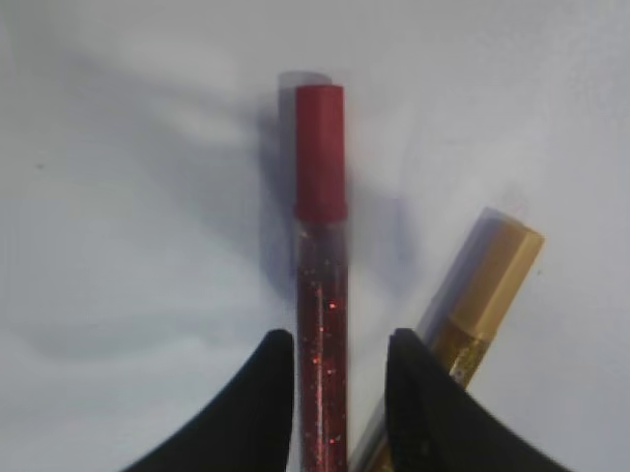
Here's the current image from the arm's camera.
### If a divider were set up midway between the red-capped colored glue pen at pixel [321, 209] and the gold glue pen at pixel [466, 333], which compartment would the red-capped colored glue pen at pixel [321, 209] end up in, from the camera's view: right or left?
Left

### After turning this image a quarter turn counterclockwise, is the gold glue pen at pixel [466, 333] above or below the red-capped colored glue pen at pixel [321, 209]?
Above

